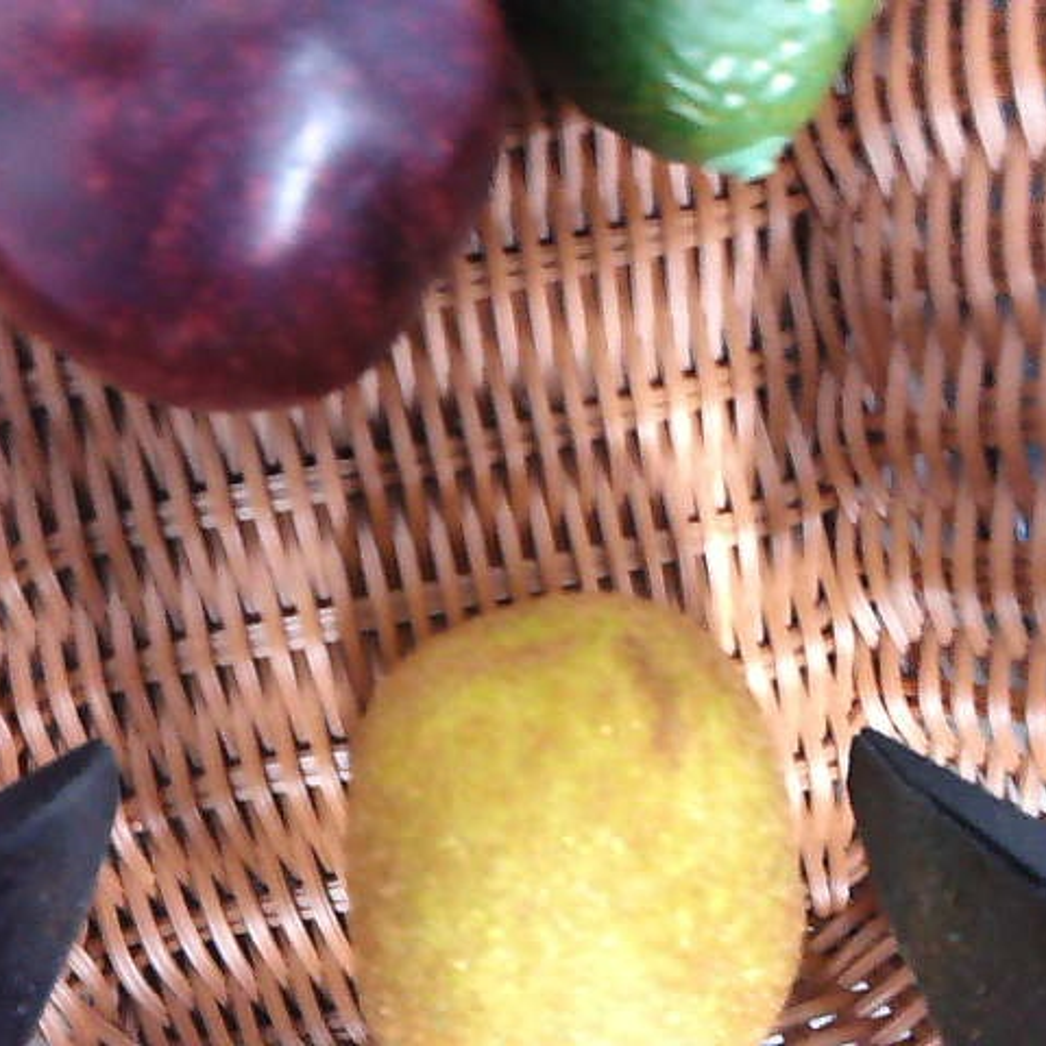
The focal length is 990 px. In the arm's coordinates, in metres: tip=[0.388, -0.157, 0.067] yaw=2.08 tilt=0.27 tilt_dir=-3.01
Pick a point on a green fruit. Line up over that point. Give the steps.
Green fruit: pixel (700, 66)
Going straight down, the gripper lands at: (495, 761)
Error right in the picture ≈ 0.020 m
Error up in the picture ≈ 0.079 m
Picture right, in the arm's axes = (cos(yaw), sin(yaw)) = (cos(2.08), sin(2.08)) = (-0.487, 0.873)
Picture up, in the arm's axes = (-sin(yaw), cos(yaw)) = (-0.873, -0.487)
Move = error right * picture right + error up * picture up = 0.020 * (-0.487, 0.873) + 0.079 * (-0.873, -0.487) = (-0.079, -0.021) m
Target = tip + move = (0.388, -0.157) + (-0.079, -0.021) = (0.309, -0.178) m
Distance to move = sqrt((-0.079)^2 + (-0.021)^2) = 0.082 m
Already lined up (within 0.02 m)? 0.082 >= 0.02, so no
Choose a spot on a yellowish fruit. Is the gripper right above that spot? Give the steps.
Yellowish fruit: pixel (569, 840)
Going straight down, the gripper lands at: (495, 761)
Error right in the picture ≈ 0.007 m
Error up in the picture ≈ -0.003 m
Picture right, in the arm's axes = (cos(yaw), sin(yaw)) = (cos(2.08), sin(2.08)) = (-0.487, 0.873)
Picture up, in the arm's axes = (-sin(yaw), cos(yaw)) = (-0.873, -0.487)
Move = error right * picture right + error up * picture up = 0.007 * (-0.487, 0.873) + (-0.003) * (-0.873, -0.487) = (-0.001, 0.008) m
Target = tip + move = (0.388, -0.157) + (-0.001, 0.008) = (0.387, -0.149) m
Distance to move = sqrt((-0.001)^2 + 0.008^2) = 0.008 m
Lined up (within 0.02 m)? 0.008 < 0.02, so yes
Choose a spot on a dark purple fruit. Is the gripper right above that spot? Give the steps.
Dark purple fruit: pixel (188, 175)
Going straight down, the gripper lands at: (495, 761)
Error right in the picture ≈ -0.029 m
Error up in the picture ≈ 0.063 m
Picture right, in the arm's axes = (cos(yaw), sin(yaw)) = (cos(2.08), sin(2.08)) = (-0.487, 0.873)
Picture up, in the arm's axes = (-sin(yaw), cos(yaw)) = (-0.873, -0.487)
Move = error right * picture right + error up * picture up = -0.029 * (-0.487, 0.873) + 0.063 * (-0.873, -0.487) = (-0.041, -0.056) m
Target = tip + move = (0.388, -0.157) + (-0.041, -0.056) = (0.347, -0.213) m
Distance to move = sqrt((-0.041)^2 + (-0.056)^2) = 0.069 m
Lined up (within 0.02 m)? 0.069 >= 0.02, so no
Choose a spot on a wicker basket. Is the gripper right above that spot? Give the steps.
Wicker basket: pixel (646, 436)
Going straight down, the gripper lands at: (495, 761)
Error right in the picture ≈ 0.027 m
Error up in the picture ≈ 0.040 m
Picture right, in the arm's axes = (cos(yaw), sin(yaw)) = (cos(2.08), sin(2.08)) = (-0.487, 0.873)
Picture up, in the arm's axes = (-sin(yaw), cos(yaw)) = (-0.873, -0.487)
Move = error right * picture right + error up * picture up = 0.027 * (-0.487, 0.873) + 0.040 * (-0.873, -0.487) = (-0.048, 0.004) m
Target = tip + move = (0.388, -0.157) + (-0.048, 0.004) = (0.340, -0.153) m
Distance to move = sqrt((-0.048)^2 + 0.004^2) = 0.048 m
Lined up (within 0.02 m)? 0.048 >= 0.02, so no
